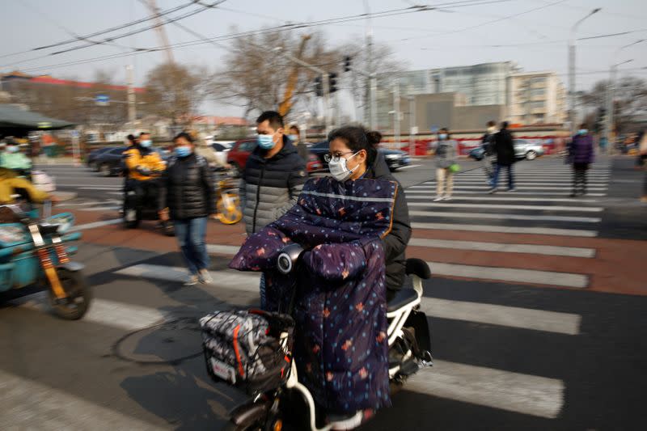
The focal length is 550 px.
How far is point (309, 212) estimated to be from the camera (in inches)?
131

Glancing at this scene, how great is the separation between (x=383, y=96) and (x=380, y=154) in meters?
73.9

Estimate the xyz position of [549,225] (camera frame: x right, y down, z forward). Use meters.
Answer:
(4.19, 0.18, 10.19)

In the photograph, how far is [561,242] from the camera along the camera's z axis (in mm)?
8695

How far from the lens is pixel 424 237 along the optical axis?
9.65 m

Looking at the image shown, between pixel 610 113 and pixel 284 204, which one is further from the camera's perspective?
pixel 610 113

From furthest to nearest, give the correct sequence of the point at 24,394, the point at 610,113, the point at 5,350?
the point at 610,113, the point at 5,350, the point at 24,394

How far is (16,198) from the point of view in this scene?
6535mm

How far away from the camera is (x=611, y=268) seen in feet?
23.2

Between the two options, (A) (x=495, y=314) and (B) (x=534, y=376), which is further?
(A) (x=495, y=314)

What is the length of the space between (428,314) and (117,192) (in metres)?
17.1

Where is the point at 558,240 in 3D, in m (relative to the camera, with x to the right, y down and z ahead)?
(3.79, 0.40, 8.88)

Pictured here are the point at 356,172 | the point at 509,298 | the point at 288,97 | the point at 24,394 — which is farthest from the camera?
the point at 288,97

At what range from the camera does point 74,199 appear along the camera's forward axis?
18234 mm

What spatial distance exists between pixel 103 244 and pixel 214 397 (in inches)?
281

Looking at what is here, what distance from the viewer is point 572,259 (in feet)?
25.1

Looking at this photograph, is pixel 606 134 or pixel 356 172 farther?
pixel 606 134

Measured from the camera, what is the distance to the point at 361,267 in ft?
9.17

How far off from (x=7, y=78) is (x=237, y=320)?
210 ft

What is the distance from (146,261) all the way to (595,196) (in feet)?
36.7

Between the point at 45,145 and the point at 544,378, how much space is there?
53.9 metres

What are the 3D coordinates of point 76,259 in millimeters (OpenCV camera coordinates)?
(-4078, 721, 9070)

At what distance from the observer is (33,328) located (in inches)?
220
